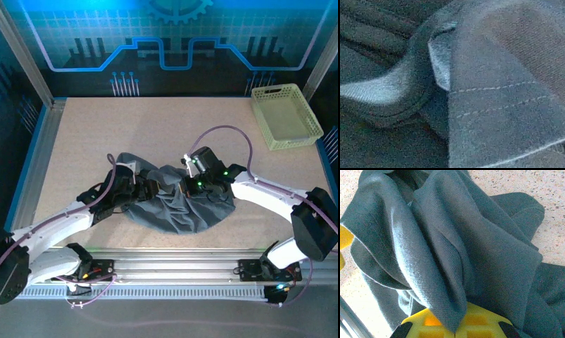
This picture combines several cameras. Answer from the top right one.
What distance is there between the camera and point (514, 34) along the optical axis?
0.323 ft

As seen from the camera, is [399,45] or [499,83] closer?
[499,83]

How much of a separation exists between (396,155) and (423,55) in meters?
0.05

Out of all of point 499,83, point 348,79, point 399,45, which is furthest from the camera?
point 399,45

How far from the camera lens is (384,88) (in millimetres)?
145

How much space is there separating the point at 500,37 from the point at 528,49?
0.036 ft

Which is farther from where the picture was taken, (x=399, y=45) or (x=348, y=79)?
(x=399, y=45)

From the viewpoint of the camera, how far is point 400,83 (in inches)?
5.89

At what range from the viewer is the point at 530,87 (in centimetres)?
9.2

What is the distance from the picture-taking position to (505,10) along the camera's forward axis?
0.10m

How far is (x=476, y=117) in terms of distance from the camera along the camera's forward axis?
0.295 feet

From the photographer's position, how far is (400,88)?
0.498 feet

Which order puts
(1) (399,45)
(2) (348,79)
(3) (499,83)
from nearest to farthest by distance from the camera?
(3) (499,83) < (2) (348,79) < (1) (399,45)

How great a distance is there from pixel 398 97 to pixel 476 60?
0.07 m

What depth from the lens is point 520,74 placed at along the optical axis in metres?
0.09

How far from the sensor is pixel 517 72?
0.09m

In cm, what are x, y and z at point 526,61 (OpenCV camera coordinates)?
(2.3, -0.7, 10.2)

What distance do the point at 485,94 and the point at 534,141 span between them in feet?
0.06

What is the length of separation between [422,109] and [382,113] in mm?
23

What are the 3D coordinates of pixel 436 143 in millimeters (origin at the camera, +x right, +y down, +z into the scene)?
(-8, 31, 177)

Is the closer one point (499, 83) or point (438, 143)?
point (499, 83)

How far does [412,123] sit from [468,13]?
9.2cm

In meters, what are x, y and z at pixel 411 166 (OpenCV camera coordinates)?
(-0.019, 0.040, 0.165)
